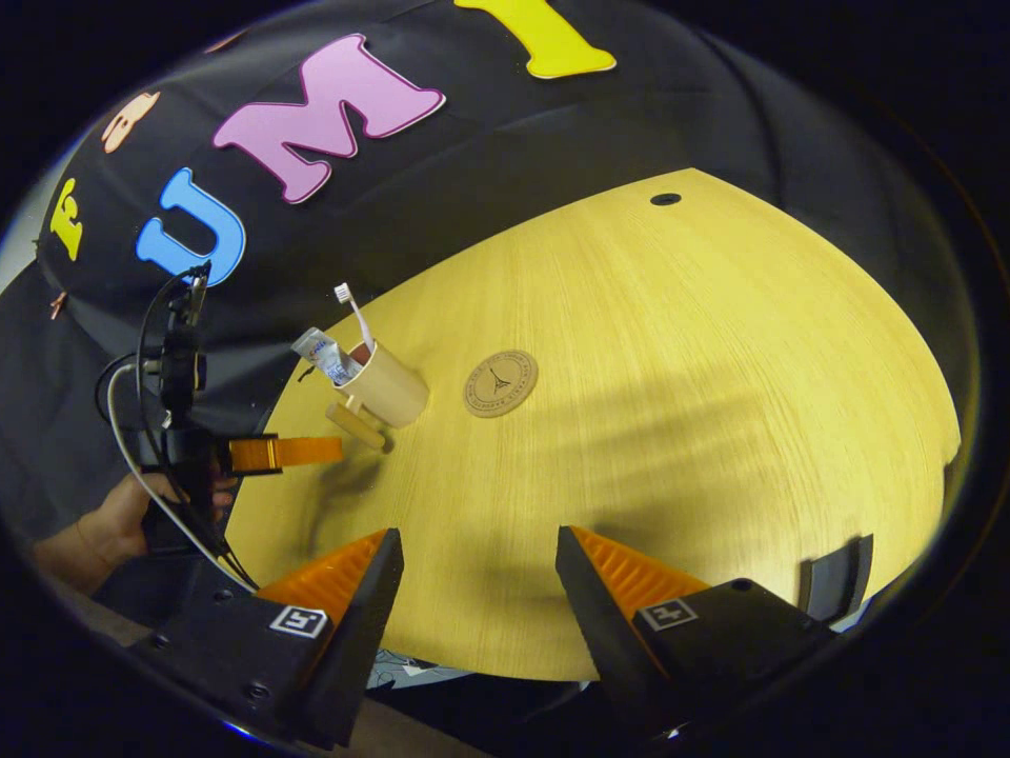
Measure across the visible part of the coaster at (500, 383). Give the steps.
Physical size: about 9.4 cm
Edges: (466, 407), (534, 359)
Size in pixels = sqrt((534 - 466)^2 + (407 - 359)^2) = 83 px
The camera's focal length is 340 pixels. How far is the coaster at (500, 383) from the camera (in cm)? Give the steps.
Depth = focal length * physical size / size in pixels = 340 * 9.4 / 83 = 38.5 cm
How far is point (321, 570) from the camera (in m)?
0.103
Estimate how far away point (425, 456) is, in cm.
35.8
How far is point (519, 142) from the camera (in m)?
0.446
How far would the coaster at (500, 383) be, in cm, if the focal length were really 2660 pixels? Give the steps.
Depth = focal length * physical size / size in pixels = 2660 * 9.4 / 83 = 301.3 cm
